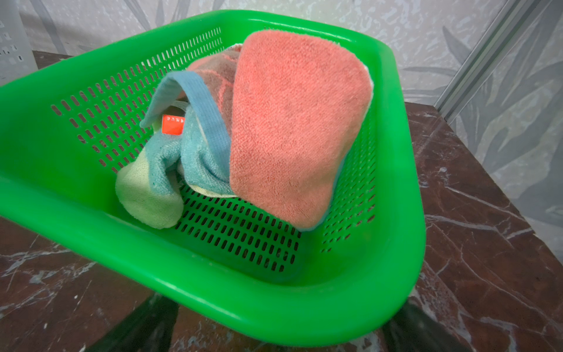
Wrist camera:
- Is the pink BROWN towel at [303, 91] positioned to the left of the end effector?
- No
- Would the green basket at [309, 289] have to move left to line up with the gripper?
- Yes
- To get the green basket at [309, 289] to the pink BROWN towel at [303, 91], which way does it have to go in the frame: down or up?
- Up
